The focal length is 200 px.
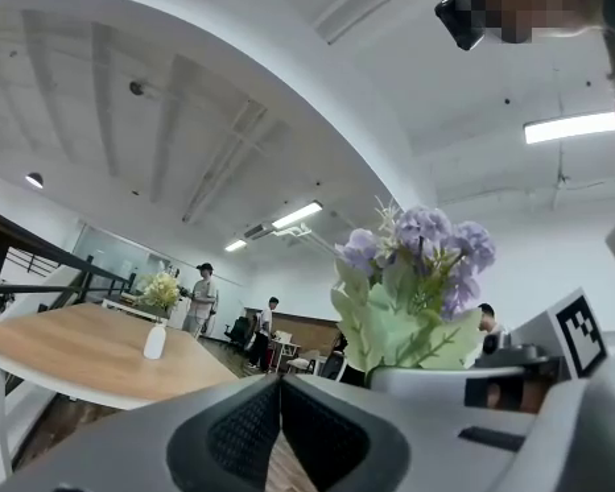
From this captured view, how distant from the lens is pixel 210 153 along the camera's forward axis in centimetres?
315.8

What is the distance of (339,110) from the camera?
1283 mm

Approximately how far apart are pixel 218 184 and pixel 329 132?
3.12 metres

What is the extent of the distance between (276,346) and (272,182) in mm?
3468

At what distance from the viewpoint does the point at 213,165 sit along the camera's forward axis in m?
3.40

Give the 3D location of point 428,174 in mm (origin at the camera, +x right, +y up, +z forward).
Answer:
(1597, 965, 2502)

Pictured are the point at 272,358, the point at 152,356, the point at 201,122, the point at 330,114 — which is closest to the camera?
the point at 152,356

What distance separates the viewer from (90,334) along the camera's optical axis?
1.331ft

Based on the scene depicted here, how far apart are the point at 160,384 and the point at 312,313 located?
416.0 cm

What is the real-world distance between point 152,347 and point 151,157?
443.5 centimetres

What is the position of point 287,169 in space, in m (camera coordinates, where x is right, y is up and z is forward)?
(-0.307, 1.249, 3.197)

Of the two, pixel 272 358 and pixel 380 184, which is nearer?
pixel 380 184

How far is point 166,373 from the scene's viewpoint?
422 millimetres

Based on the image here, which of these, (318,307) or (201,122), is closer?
(201,122)

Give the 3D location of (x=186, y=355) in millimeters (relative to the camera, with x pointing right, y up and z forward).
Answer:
(-517, -469, 677)

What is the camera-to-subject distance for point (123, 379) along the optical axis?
11.07 inches

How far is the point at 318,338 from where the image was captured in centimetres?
396.6

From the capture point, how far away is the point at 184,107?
2323mm

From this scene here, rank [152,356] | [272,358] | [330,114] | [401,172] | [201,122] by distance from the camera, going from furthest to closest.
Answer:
[272,358], [201,122], [401,172], [330,114], [152,356]

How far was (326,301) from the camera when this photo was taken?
13.894 feet

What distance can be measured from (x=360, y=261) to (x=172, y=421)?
17.9 cm

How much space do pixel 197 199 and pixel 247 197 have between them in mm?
1435
